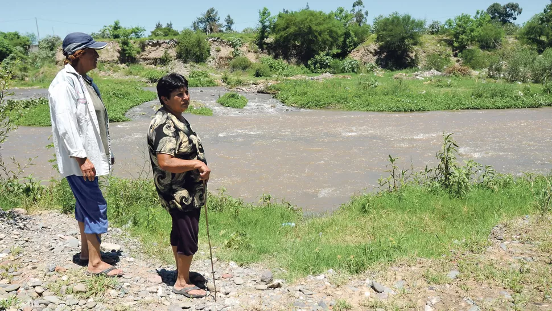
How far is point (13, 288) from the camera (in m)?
3.12
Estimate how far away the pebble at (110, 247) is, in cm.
410.5
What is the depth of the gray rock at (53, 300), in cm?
305.1
